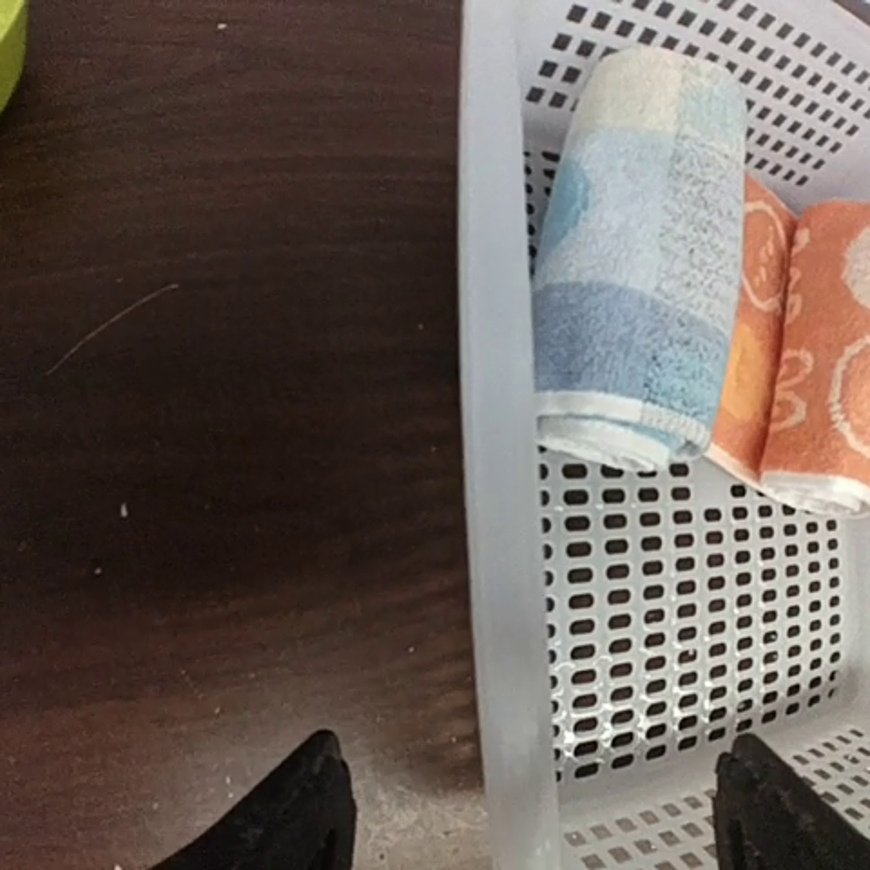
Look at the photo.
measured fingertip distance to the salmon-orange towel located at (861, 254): 9.0 in
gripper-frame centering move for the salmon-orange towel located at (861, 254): right 5.3 in / up 2.8 in
